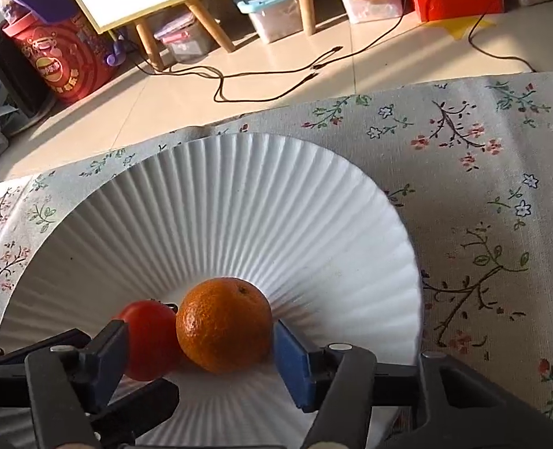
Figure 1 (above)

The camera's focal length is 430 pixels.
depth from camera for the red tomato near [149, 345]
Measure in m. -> 0.172m
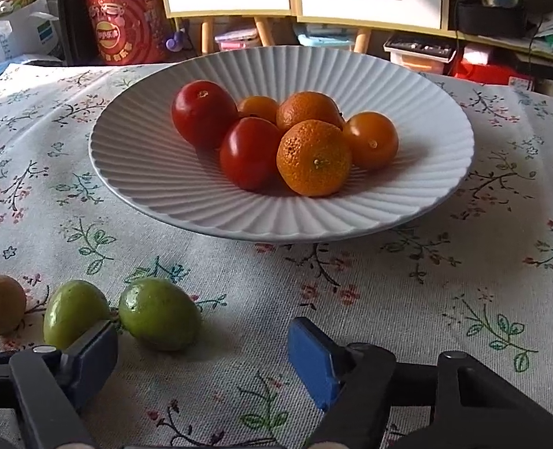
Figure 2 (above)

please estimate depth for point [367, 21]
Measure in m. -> 0.967m
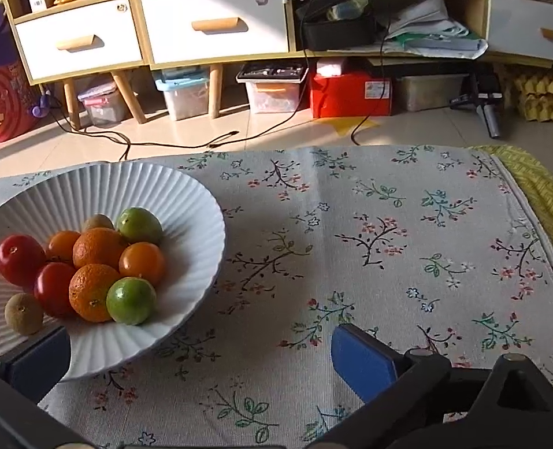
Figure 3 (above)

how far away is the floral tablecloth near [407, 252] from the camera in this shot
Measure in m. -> 0.294m
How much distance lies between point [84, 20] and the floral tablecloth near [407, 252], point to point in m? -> 1.035m
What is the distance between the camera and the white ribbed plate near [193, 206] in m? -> 0.300m
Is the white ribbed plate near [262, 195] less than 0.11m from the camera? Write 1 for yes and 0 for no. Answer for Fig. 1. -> 0
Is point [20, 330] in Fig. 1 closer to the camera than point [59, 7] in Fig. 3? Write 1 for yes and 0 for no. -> 1
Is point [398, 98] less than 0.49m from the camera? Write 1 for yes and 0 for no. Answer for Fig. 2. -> 1
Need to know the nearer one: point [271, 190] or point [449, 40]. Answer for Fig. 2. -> point [271, 190]
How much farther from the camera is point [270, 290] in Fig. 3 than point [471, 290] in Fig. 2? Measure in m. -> 0.104m
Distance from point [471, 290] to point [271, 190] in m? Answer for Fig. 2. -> 0.108m
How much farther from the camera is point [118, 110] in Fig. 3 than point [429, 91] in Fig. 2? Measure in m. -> 0.932m
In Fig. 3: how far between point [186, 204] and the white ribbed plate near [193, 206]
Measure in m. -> 0.008m
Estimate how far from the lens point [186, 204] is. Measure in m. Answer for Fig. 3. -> 0.305m
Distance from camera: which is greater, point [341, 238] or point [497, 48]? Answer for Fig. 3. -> point [497, 48]
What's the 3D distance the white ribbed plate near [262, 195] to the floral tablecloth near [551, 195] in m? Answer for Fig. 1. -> 0.150m
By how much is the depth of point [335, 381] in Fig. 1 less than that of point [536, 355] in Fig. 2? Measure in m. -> 0.060m
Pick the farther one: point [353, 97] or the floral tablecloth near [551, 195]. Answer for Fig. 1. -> point [353, 97]
